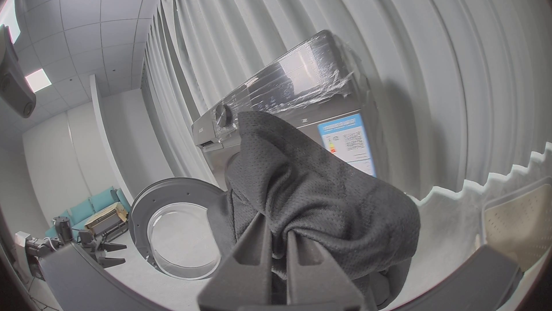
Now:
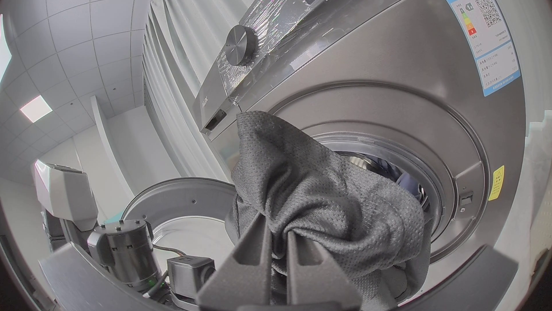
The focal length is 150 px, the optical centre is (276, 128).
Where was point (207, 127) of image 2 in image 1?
[201, 145]
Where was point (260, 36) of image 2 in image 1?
[234, 116]
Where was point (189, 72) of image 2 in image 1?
[189, 73]
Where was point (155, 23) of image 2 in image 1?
[163, 18]
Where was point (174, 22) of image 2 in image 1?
[181, 23]
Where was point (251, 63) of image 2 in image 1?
[228, 127]
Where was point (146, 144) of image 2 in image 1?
[139, 128]
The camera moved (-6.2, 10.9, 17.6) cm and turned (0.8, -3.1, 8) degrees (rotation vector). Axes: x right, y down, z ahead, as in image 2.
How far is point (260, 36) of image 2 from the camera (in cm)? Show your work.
In image 1: (234, 116)
Lens distortion: too large to triangulate
Depth by eye ≈ 17.6 cm
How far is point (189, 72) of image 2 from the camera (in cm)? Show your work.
In image 1: (189, 73)
Lens distortion: too large to triangulate
Depth by eye ≈ 121.7 cm
